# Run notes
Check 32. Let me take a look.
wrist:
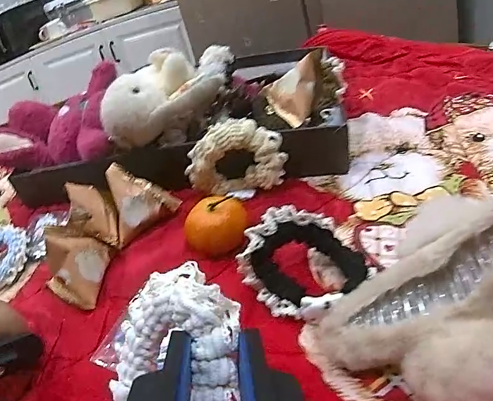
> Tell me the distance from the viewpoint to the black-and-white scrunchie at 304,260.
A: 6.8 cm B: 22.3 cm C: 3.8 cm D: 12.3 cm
B: 22.3 cm
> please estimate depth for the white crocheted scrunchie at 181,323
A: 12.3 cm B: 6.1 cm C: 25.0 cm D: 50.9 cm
A: 12.3 cm
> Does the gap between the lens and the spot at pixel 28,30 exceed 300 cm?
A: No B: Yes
A: No
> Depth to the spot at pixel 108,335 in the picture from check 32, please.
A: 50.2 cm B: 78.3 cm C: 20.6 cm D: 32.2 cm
C: 20.6 cm
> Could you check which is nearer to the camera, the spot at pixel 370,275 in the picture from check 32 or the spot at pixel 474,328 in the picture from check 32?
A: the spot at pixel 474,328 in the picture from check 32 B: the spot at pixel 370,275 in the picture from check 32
A: the spot at pixel 474,328 in the picture from check 32
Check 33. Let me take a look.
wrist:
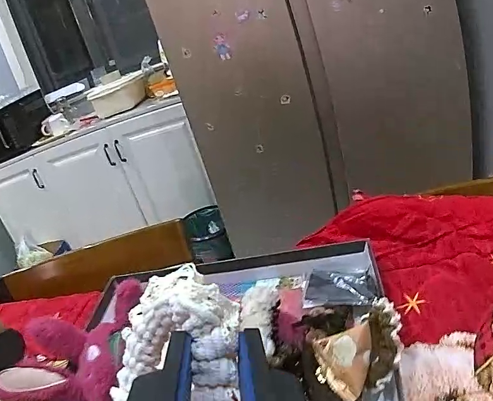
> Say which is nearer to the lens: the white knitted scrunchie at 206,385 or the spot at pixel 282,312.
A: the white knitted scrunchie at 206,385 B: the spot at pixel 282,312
A: the white knitted scrunchie at 206,385
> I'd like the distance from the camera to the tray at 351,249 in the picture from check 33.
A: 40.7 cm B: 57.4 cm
A: 40.7 cm
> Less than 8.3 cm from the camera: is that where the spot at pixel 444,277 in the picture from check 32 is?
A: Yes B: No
B: No
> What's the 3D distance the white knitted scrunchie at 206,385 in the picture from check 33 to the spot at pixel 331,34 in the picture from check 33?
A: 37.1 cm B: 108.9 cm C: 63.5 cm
B: 108.9 cm
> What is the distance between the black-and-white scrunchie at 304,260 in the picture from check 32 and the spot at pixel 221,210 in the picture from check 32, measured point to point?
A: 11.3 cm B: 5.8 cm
B: 5.8 cm
